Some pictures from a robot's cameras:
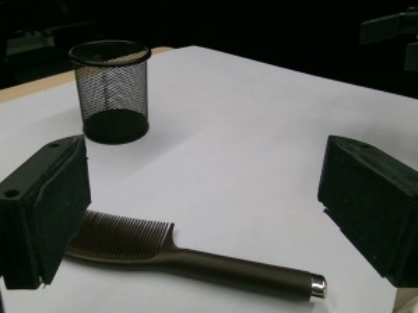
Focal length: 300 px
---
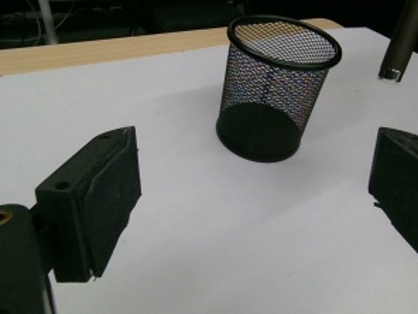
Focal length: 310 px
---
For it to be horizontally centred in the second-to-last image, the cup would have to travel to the right.
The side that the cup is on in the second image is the right.
